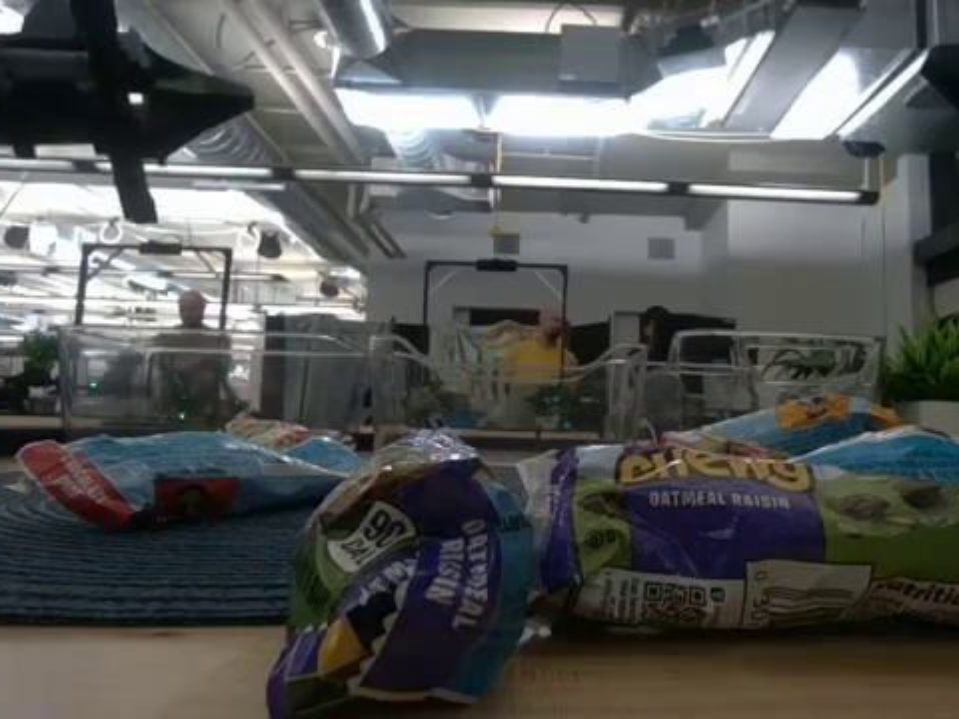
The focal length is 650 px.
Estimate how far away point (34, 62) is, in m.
0.39
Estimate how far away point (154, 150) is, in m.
0.45
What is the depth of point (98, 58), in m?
0.41
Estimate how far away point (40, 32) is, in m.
0.41
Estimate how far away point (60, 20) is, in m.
0.43
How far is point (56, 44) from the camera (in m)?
0.42
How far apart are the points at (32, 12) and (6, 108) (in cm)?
8.7
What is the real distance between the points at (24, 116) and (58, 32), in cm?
6.3
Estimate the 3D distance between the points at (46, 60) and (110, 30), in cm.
5.7
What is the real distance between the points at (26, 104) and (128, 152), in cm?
6.3
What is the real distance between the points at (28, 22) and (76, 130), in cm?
7.9
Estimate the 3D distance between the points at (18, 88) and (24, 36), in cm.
4.5
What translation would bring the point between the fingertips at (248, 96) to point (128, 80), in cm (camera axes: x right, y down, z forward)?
-4.9, 1.4, -6.1
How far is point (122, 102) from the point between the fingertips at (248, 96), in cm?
8.0
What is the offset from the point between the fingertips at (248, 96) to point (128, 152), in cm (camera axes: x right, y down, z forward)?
-6.9, 5.0, -3.0
